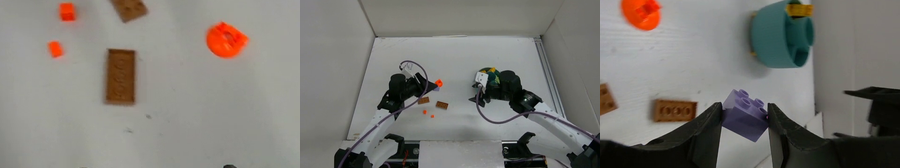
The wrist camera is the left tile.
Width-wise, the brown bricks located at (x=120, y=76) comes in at 31 mm.
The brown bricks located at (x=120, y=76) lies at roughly 369 mm from the camera.
